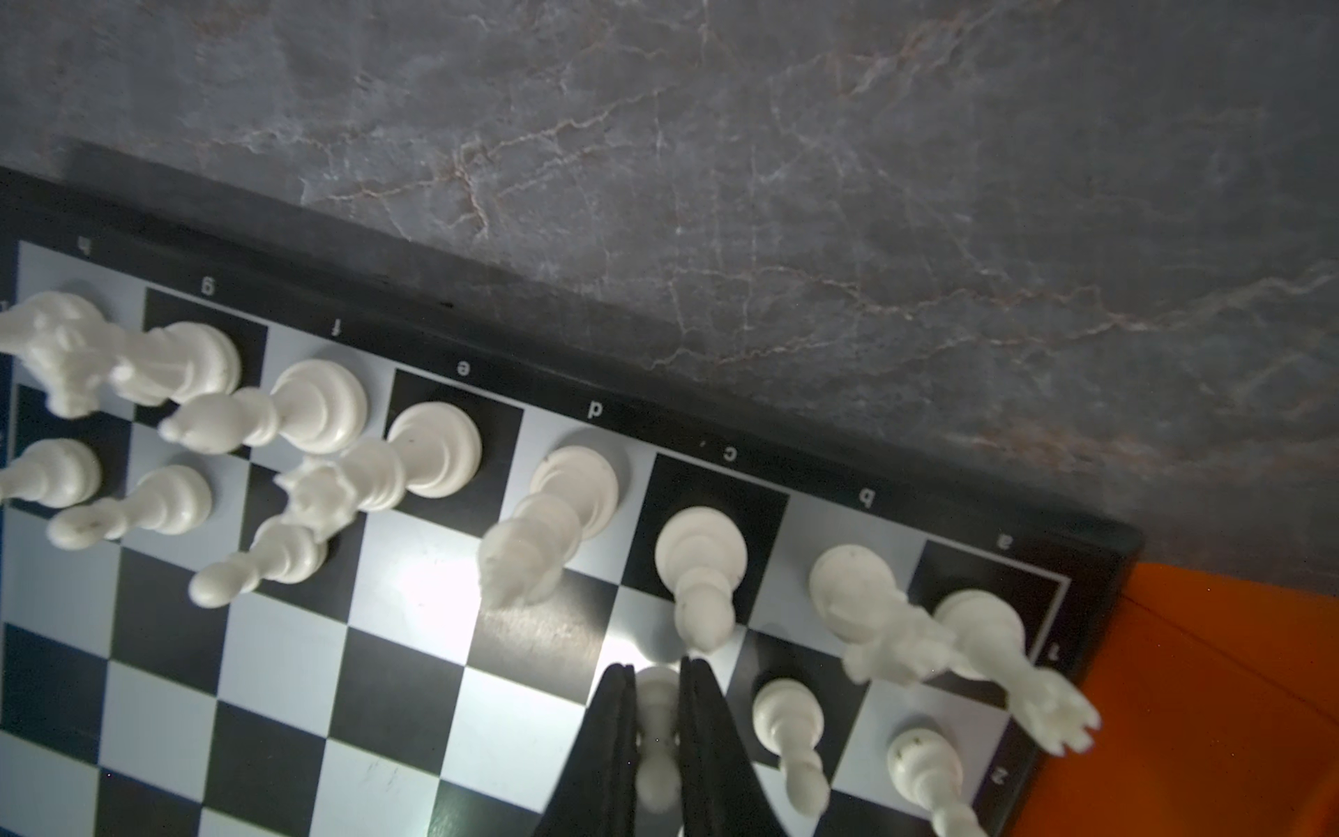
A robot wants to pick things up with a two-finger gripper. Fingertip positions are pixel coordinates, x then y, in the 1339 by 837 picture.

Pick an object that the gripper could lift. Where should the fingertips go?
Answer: [[821, 484], [898, 696]]

